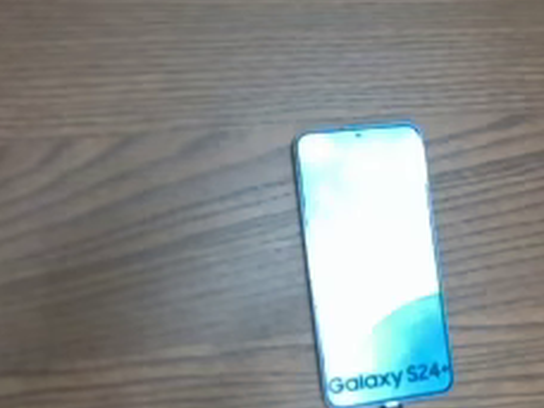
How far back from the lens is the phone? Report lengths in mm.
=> 447
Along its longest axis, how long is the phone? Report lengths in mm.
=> 157
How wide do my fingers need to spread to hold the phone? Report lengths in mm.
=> 75
